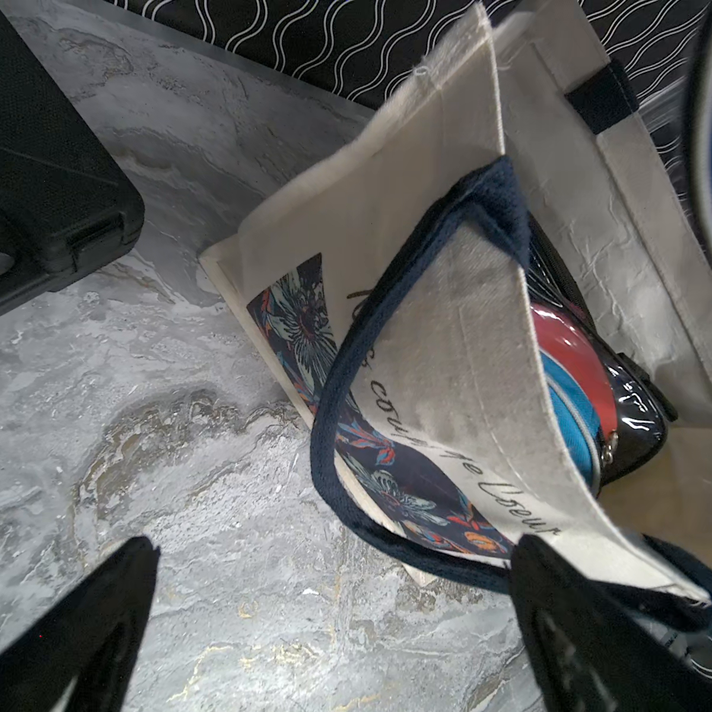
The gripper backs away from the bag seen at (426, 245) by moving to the left.
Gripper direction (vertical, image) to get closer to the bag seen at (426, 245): up.
